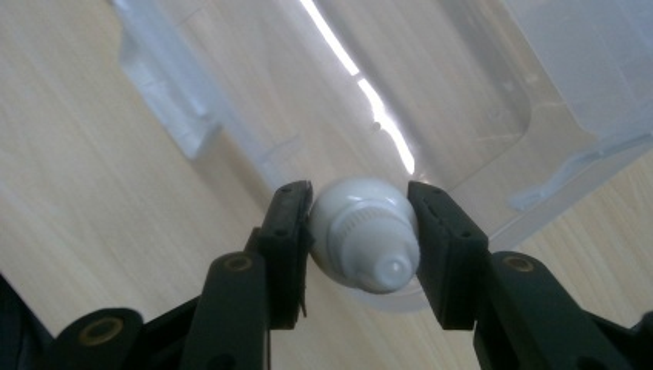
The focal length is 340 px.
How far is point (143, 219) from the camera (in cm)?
24.6
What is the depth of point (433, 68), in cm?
24.9
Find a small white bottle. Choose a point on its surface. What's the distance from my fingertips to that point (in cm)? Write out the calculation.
Where the fingertips would meet: pixel (352, 210), depth ≈ 11.2 cm
Small white bottle: pixel (364, 221), depth ≈ 7.8 cm
Ahead = object depth - fingertip depth = 7.8 - 11.2 = -3.4 cm
Right of the fingertips ≈ 0.0 cm
Down from the fingertips ≈ 0.0 cm
Distance = √(ahead² + right² + down²) = √((-3.4)² + 0.0² + 0.0²) = 3.4 cm
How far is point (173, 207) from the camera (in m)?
0.25
